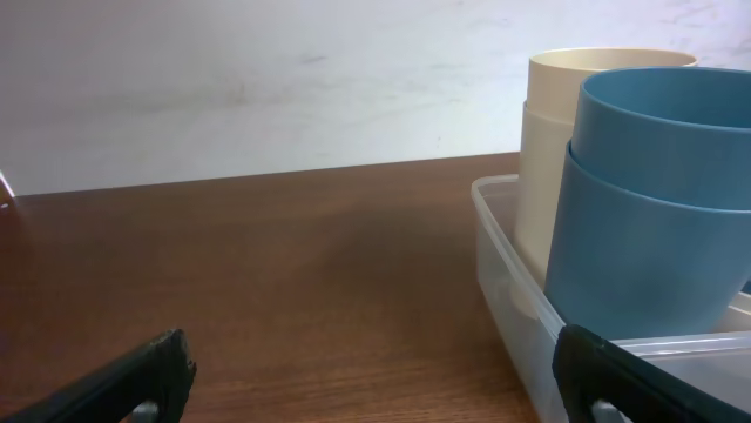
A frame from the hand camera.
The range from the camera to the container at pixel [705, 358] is 174 mm.
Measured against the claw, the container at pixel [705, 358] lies right.
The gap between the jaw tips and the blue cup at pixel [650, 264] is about 133 mm.
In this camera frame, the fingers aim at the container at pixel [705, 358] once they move down.
